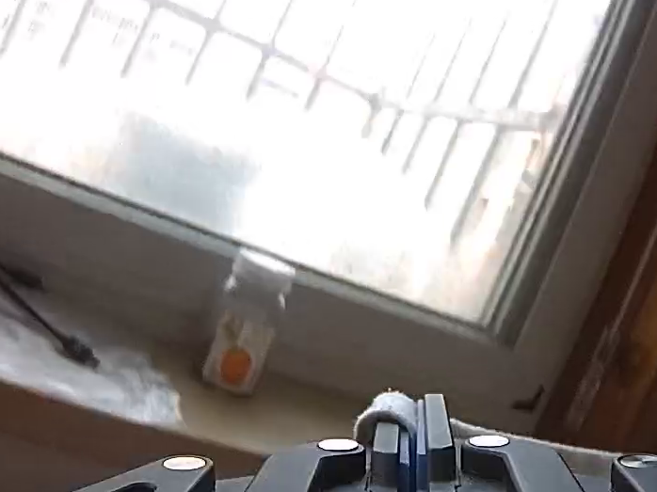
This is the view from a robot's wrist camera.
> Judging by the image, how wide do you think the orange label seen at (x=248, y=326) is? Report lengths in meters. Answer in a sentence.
The orange label seen at (x=248, y=326) is approximately 0.037 m in width.
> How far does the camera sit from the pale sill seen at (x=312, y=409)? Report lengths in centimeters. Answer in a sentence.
Relative to the camera, the pale sill seen at (x=312, y=409) sits at a depth of 47.8 cm.
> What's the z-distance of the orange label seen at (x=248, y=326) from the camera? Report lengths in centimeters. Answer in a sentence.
In camera coordinates, the orange label seen at (x=248, y=326) has a depth of 44.1 cm.
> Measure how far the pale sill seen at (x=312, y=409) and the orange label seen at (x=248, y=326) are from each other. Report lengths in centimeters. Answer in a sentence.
From the pale sill seen at (x=312, y=409) to the orange label seen at (x=248, y=326) it is 8.2 cm.
